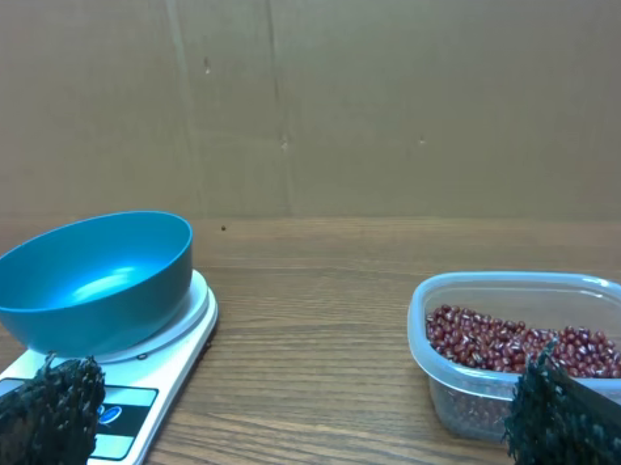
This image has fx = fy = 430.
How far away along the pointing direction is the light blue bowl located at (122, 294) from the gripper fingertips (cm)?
18.4

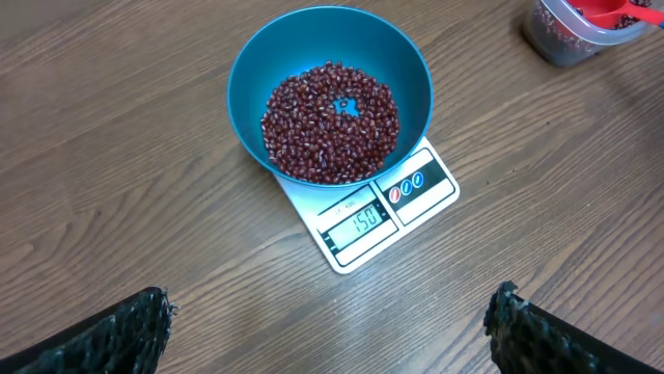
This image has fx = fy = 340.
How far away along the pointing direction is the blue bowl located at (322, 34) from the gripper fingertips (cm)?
28.1

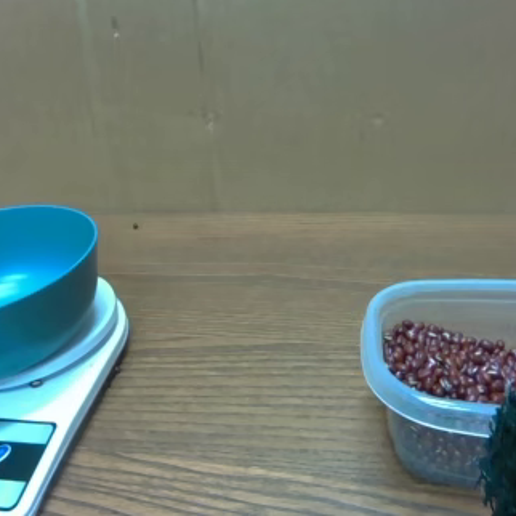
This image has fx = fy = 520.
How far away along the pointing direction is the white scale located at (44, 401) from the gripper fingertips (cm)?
18.7

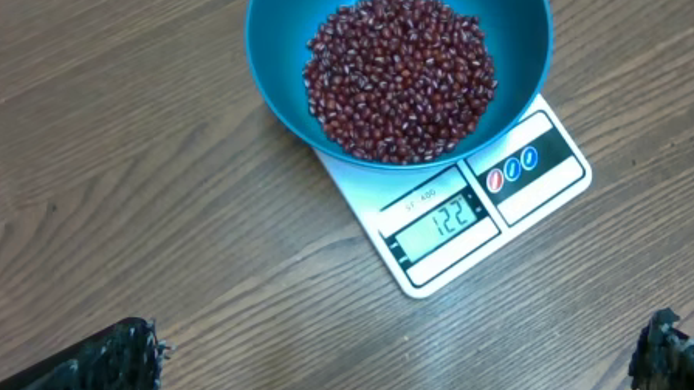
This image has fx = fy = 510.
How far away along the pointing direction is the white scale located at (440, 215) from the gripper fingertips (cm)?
21.3

